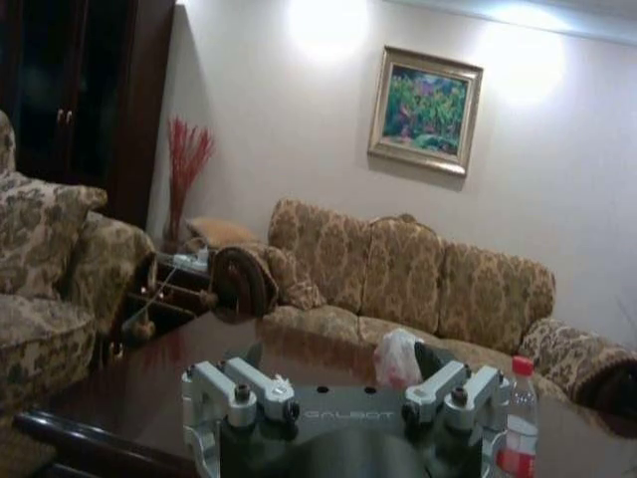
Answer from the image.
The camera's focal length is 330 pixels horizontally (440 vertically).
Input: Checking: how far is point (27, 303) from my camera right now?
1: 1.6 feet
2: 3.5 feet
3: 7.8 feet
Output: 2
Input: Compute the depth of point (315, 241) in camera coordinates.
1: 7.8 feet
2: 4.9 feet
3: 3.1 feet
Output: 1
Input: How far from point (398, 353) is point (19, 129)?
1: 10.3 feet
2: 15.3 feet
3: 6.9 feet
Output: 1
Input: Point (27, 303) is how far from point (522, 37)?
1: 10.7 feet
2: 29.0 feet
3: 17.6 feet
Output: 1
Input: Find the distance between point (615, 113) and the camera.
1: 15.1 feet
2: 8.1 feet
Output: 2
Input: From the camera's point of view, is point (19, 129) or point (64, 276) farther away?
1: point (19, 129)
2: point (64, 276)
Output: 1
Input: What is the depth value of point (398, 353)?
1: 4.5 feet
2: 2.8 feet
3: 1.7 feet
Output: 2
